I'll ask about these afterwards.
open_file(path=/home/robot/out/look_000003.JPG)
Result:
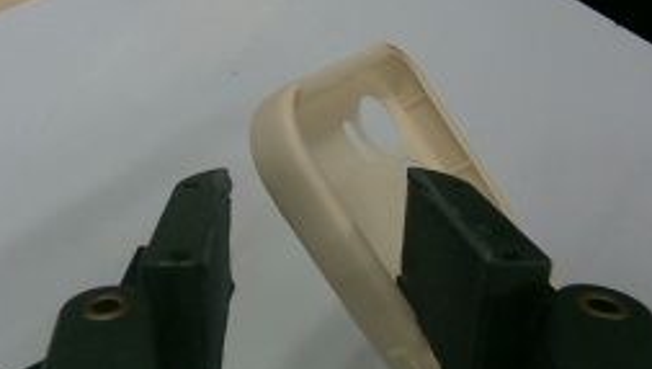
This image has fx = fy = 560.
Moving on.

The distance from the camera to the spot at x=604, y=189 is 12.6 inches.
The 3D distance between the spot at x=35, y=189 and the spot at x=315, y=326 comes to 5.5 inches.
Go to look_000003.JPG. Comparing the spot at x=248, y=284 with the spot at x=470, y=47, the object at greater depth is the spot at x=470, y=47.
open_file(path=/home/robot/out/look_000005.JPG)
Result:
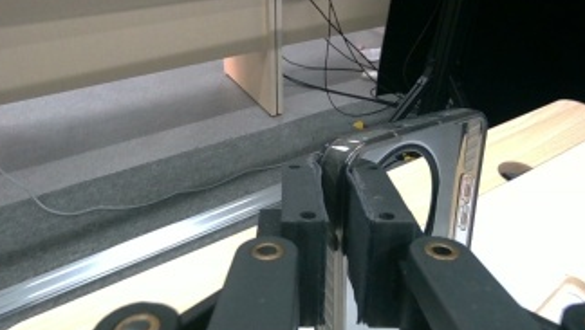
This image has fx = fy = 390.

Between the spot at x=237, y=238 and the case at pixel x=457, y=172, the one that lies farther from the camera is the spot at x=237, y=238.
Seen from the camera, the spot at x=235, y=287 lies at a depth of 2.4 inches.
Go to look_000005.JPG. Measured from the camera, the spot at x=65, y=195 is 55.7 inches away.
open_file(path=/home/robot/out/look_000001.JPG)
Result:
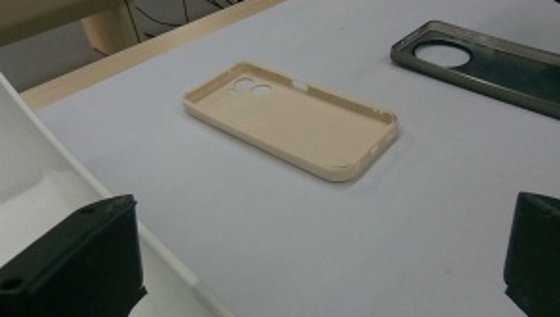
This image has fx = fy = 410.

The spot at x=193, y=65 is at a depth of 16.5 inches.
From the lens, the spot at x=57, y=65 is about 80.4 inches away.
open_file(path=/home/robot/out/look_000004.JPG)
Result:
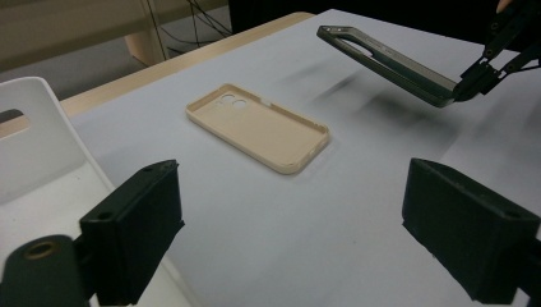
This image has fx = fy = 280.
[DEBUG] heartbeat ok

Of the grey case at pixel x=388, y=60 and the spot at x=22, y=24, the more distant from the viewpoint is the spot at x=22, y=24.
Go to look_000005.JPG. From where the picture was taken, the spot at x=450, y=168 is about 6.0 inches away.
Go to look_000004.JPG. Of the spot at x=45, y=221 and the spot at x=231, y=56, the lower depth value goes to the spot at x=45, y=221.
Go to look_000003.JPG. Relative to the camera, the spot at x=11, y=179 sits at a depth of 9.4 inches.
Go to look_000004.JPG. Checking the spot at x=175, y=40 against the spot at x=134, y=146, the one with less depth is the spot at x=134, y=146.
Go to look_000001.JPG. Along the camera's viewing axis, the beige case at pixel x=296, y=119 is 12.9 inches out.
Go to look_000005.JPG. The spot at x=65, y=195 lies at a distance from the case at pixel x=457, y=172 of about 60.7 inches.
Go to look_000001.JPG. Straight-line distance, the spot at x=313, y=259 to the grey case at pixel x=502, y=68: 10.1 inches.
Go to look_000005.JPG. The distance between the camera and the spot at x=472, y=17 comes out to 51.9 inches.
